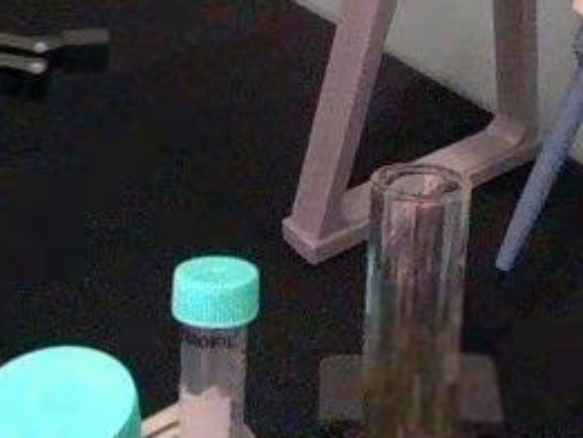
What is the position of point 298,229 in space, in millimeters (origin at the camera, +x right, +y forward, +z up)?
(4, 428, -4)

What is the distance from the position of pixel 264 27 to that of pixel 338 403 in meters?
0.51

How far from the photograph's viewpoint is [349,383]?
151 mm

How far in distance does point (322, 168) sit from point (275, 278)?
56 mm

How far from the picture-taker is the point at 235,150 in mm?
501

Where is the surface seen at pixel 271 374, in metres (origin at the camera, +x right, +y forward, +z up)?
(-0.007, 0.370, -0.062)

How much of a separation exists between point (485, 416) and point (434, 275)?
0.03 m

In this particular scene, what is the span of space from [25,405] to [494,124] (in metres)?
0.35

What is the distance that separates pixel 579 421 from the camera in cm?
34.9

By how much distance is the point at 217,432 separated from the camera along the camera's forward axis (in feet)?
0.80

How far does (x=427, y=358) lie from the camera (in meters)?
0.14

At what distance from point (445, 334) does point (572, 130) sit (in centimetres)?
16.5

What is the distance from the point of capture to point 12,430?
0.629ft

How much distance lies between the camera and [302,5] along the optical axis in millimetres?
659

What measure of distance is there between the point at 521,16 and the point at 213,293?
269mm

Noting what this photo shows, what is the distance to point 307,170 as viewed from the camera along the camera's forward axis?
0.41m

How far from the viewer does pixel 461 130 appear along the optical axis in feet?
1.71

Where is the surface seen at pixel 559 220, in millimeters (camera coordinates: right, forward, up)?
(139, 451, -1)
